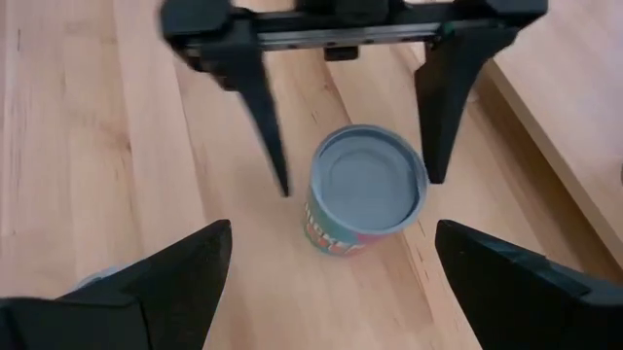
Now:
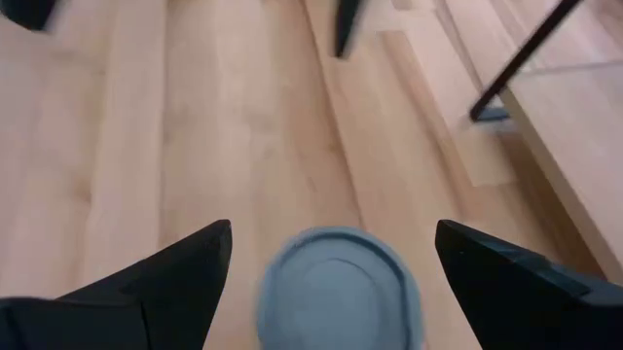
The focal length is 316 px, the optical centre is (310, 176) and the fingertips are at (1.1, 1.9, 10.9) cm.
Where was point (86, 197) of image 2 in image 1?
[126, 146]
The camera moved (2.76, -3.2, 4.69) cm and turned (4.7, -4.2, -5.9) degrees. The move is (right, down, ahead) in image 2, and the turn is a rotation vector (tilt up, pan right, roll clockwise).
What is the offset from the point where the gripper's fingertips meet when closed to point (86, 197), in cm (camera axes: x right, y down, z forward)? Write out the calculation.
Same point in image 1: (126, 146)
Lens distortion: small
Without the rotation = (126, 146) rotated by (-4.7, 4.2, 5.9) degrees = (159, 156)
Shift in x = 159 - 86 = 73 px
Pixels from centre = 159 - 310 = -151 px
Depth = (focal length · move right - pixels from centre · move ahead) / shift = (316 · 2.76 - (-151) · 4.69) / 73 = (872.16 - (-708.19)) / 73 = 1580.35 / 73 = 21.6 cm
Right of the camera ≈ -15.5 cm
Down from the camera ≈ 1.5 cm
Offset = (right, down, depth) - fingertips = (-15.5, 1.5, 21.6) - (1.1, 1.9, 10.9) = (-16.6, -0.4, 10.7) cm
If I closed now, would that point be between the fingertips? no
